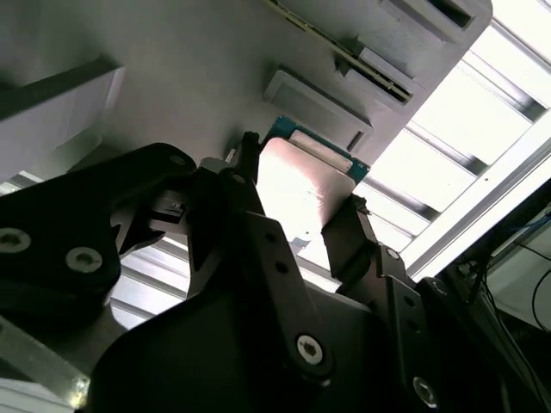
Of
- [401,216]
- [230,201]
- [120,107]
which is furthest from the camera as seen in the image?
[401,216]

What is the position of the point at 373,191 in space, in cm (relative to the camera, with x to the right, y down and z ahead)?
(6.2, -0.8, 21.5)

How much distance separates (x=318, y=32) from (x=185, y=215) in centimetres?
10.1

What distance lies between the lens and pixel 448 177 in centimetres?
20.7

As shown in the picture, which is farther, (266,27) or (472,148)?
(472,148)

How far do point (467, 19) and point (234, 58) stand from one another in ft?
0.338

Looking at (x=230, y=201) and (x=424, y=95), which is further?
(x=424, y=95)

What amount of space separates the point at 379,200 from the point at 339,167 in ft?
0.294

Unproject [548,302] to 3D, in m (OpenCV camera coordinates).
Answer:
(1.017, 0.361, 1.249)

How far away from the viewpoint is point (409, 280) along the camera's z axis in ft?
0.358

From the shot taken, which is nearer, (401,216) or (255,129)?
(255,129)

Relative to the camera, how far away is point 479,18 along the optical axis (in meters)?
0.136

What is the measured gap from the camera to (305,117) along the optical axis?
17.4 centimetres

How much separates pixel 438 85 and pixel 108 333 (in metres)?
0.180

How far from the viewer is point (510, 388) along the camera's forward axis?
0.078 metres

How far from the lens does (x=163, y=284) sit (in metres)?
0.269

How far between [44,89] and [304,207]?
11.1 centimetres

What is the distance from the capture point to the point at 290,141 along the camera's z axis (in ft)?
0.439

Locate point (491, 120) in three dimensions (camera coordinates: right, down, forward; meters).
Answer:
(0.120, -0.047, 0.187)

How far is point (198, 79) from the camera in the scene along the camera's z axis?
6.93 inches

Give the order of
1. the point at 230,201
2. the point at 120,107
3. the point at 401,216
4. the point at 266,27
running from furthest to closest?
the point at 401,216, the point at 120,107, the point at 266,27, the point at 230,201

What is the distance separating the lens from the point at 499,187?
0.209 m

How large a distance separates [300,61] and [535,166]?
154 mm
